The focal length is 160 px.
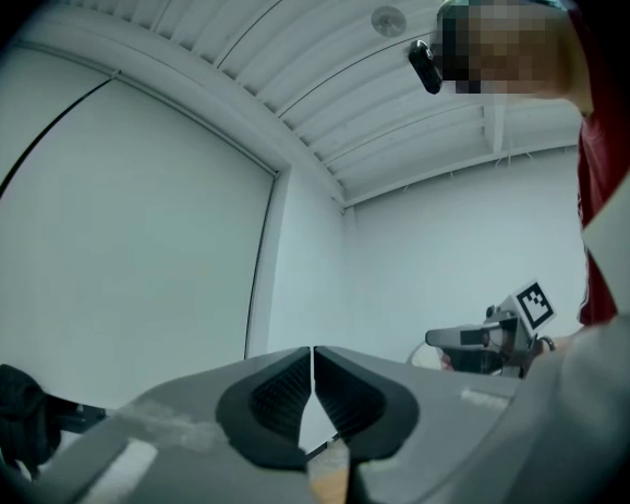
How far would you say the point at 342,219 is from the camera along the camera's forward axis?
6.841ft

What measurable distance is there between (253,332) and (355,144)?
191.3 centimetres

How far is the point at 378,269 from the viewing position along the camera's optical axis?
1660 mm

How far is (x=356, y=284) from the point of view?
1729 millimetres

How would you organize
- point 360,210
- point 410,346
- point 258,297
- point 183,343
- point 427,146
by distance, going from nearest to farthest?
point 183,343
point 258,297
point 410,346
point 427,146
point 360,210

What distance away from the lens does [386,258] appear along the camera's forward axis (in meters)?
1.65

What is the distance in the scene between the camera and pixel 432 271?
1.34 m

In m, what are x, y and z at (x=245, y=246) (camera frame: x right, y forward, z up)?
(-0.490, 1.107, 0.041)

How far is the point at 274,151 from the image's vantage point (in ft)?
4.36

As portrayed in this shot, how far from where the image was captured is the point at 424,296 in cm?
130.6

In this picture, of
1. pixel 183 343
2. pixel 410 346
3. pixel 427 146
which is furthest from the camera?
pixel 427 146

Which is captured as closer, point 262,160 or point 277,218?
point 277,218

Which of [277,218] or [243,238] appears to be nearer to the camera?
[243,238]

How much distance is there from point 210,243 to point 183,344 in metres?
0.60

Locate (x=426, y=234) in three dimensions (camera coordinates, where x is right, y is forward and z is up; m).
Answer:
(1.115, 1.481, 0.181)

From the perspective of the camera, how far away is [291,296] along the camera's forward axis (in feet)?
3.56

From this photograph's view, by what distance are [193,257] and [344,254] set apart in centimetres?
152.0

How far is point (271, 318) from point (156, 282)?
26.09 inches

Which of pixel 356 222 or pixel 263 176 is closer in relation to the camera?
pixel 263 176

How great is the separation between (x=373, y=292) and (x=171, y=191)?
184.5 cm

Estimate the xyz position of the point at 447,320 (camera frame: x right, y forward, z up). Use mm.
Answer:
(1120, 1115, -561)

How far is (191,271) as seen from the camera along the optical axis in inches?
30.13

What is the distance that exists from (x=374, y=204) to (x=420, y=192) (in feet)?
1.83
